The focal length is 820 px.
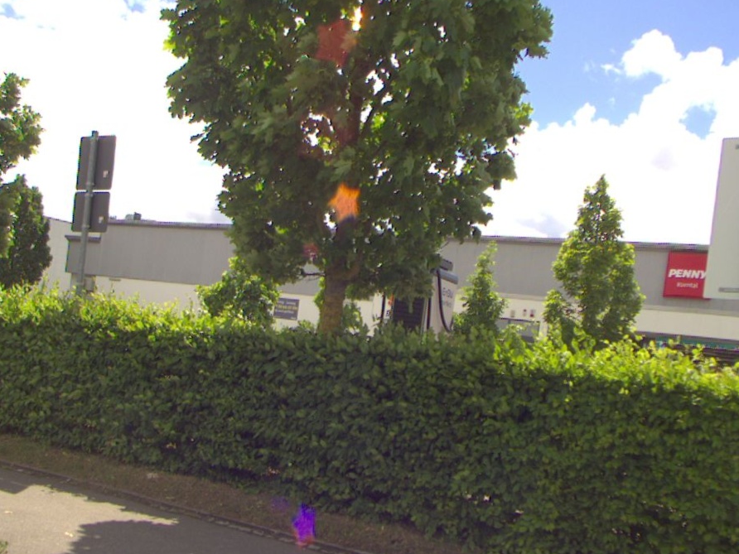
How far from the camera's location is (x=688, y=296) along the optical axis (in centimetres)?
3899

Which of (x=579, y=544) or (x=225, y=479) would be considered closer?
(x=579, y=544)

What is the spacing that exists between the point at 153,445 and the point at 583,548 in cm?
424

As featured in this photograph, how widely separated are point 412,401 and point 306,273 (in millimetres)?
1780

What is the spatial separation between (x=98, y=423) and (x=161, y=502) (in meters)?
1.51

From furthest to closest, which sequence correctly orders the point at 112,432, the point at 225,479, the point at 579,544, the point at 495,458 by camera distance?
the point at 112,432 → the point at 225,479 → the point at 495,458 → the point at 579,544

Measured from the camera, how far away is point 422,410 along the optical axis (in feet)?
21.6

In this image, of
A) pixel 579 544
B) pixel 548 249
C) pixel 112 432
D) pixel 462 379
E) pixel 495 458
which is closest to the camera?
pixel 579 544

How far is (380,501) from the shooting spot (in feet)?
22.9

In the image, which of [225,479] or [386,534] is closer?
[386,534]

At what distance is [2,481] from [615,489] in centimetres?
539

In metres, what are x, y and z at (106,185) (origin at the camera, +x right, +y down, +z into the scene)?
(-2.99, -0.99, 9.20)

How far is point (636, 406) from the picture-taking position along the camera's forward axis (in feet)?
19.2

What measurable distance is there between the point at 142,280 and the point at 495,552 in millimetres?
50560

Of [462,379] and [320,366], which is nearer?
[462,379]

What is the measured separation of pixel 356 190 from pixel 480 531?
2740 millimetres

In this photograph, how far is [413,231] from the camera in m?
7.24

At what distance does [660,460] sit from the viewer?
584cm

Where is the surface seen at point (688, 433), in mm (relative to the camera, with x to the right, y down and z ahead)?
(2164, 1038, 5719)

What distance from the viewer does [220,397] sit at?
24.7 feet

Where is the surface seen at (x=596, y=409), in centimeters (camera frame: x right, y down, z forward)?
(160, 92, 593)

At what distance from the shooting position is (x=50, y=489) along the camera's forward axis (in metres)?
7.14

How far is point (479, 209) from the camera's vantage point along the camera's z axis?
738 cm
